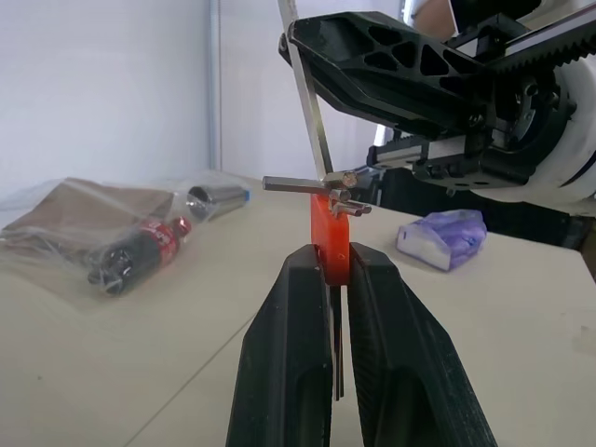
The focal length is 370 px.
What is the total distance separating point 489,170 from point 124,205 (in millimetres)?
490

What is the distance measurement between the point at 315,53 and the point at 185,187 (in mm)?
576

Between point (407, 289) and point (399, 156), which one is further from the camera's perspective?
point (399, 156)

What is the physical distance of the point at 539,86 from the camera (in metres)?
0.116

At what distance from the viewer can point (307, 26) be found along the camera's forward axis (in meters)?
0.094

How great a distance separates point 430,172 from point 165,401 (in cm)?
28.2

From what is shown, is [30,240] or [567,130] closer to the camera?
[567,130]

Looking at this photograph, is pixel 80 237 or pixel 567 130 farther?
pixel 80 237

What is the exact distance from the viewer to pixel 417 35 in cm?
10.2

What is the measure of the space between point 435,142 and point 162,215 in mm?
441

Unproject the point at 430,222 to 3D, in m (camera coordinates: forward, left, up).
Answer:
(0.578, -0.208, 0.008)

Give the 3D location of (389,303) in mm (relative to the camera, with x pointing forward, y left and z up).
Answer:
(69, -17, -14)

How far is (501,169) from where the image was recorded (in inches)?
4.79

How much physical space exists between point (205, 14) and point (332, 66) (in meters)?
1.067

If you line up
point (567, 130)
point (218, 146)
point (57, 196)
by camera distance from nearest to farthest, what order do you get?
1. point (567, 130)
2. point (57, 196)
3. point (218, 146)

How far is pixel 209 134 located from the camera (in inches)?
44.95

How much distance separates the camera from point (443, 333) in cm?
6.6

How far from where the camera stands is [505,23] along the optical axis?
115mm

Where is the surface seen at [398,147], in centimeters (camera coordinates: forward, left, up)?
(15.4, -4.2, 3.3)

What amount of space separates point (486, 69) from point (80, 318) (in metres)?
0.420

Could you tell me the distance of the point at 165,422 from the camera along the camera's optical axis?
11.23 inches

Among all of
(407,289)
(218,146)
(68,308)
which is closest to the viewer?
(407,289)

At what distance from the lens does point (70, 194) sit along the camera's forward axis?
0.541 m
